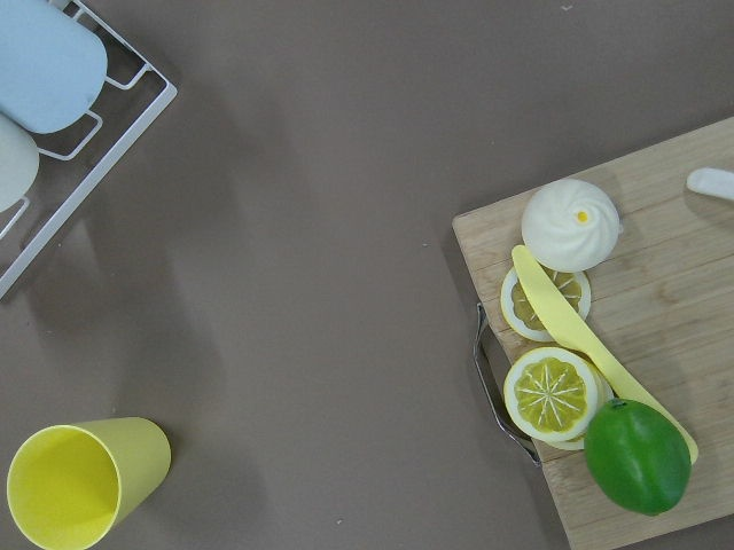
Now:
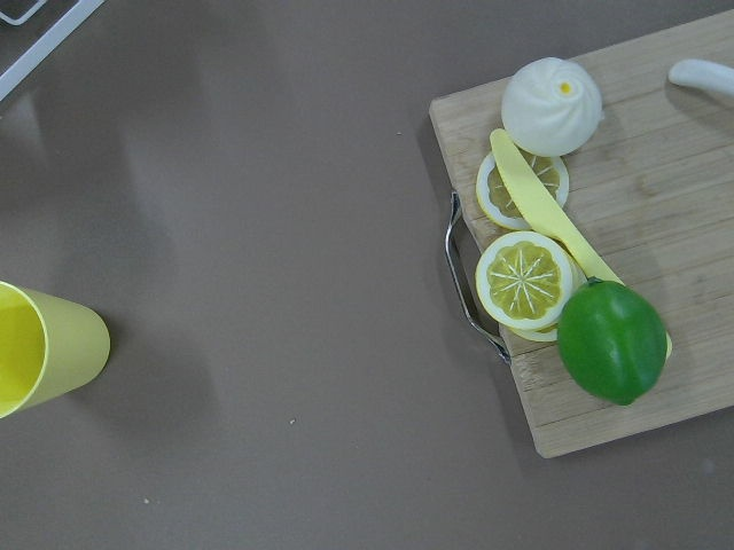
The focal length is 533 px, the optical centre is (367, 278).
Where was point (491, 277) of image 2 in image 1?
[518, 393]
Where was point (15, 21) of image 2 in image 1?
[66, 157]
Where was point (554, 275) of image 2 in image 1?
[579, 389]
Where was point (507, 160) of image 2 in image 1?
[529, 277]
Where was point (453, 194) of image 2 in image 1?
[479, 305]
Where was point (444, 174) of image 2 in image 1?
[470, 283]
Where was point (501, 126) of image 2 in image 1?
[522, 242]
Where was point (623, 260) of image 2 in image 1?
[647, 367]
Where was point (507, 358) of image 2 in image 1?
[538, 463]
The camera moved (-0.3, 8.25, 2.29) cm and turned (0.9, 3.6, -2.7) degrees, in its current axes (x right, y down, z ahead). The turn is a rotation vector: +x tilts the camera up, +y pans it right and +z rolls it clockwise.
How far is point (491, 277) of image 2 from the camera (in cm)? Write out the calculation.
In image 1: (518, 393)
Lens distortion: small
With the camera's turn undone = (518, 393) rotated by (-0.9, -3.6, 2.7) degrees = (477, 406)
Disparity in y = 406 − 277 = 129 px
Pixels from centre = 406 − 278 = 128 px
Depth = (focal length × move down − pixels from centre × move ahead) ÷ disparity = (533 × 8.25 − 128 × 2.29) ÷ 129 = (4397.25 − 293.12) ÷ 129 = 4104.13 ÷ 129 = 31.8 cm
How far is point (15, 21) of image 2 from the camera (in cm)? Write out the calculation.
In image 1: (66, 157)
Lens distortion: small
With the camera's turn undone = (66, 157) rotated by (-0.9, -3.6, 2.7) degrees = (28, 146)
Disparity in y = 146 − 21 = 125 px
Pixels from centre = 146 − 278 = -132 px
Depth = (focal length × move down − pixels from centre × move ahead) ÷ disparity = (533 × 8.25 − (-132) × 2.29) ÷ 125 = (4397.25 − (-302.28)) ÷ 125 = 4699.53 ÷ 125 = 37.6 cm
